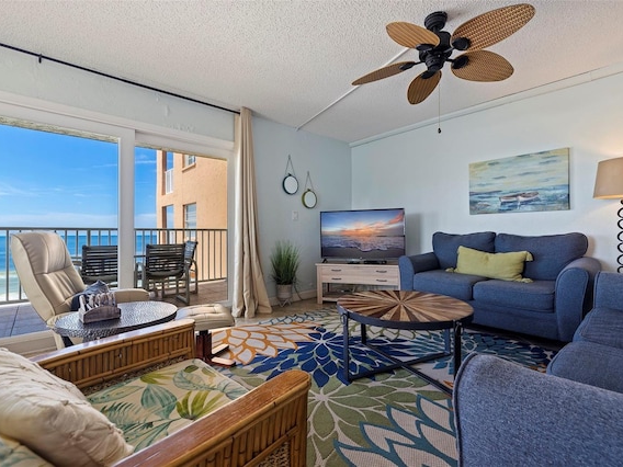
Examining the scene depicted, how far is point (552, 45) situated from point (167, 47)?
119 inches

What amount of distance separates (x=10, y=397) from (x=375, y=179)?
4.53 meters

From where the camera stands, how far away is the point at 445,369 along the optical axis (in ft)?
6.53

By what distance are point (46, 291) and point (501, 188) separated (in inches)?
165

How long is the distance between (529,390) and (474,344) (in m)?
2.24

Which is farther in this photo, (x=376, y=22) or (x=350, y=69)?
(x=350, y=69)

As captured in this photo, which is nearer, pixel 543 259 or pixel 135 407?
pixel 135 407

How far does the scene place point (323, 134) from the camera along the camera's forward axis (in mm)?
4372

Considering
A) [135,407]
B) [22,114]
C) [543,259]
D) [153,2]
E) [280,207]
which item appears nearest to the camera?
[135,407]

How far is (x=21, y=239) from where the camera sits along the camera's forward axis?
5.70 feet

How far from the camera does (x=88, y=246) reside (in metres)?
3.05

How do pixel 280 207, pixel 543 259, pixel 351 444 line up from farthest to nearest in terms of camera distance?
pixel 280 207
pixel 543 259
pixel 351 444

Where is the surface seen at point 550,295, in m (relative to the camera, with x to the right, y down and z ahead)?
(1.87, 0.48, 2.25)

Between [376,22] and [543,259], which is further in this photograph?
[543,259]

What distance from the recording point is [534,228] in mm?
3101

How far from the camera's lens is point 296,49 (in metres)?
2.28

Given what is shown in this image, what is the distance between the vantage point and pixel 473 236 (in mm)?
3292

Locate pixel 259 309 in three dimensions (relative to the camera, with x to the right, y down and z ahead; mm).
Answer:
(-641, 937, 3521)

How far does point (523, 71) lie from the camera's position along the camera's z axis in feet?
8.70

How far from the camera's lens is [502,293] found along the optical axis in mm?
2452

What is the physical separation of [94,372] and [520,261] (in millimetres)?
3315

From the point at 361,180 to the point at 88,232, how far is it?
390 centimetres

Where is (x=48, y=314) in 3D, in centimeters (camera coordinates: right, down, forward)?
(-158, 49, 172)
